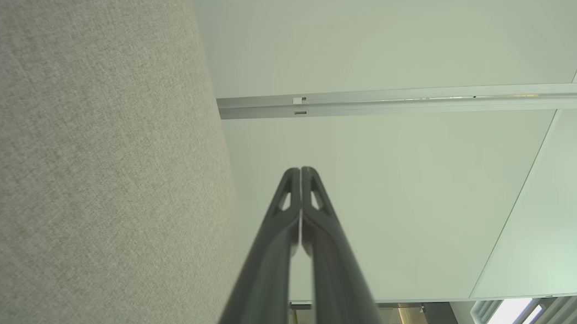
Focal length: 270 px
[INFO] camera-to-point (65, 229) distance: 15.7 centimetres
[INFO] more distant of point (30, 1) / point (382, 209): point (382, 209)
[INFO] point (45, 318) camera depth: 14.4 centimetres
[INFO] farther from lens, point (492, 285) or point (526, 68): point (492, 285)
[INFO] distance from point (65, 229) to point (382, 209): 88.3 centimetres
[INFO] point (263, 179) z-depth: 90.1 centimetres
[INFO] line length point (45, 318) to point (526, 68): 91.2 centimetres
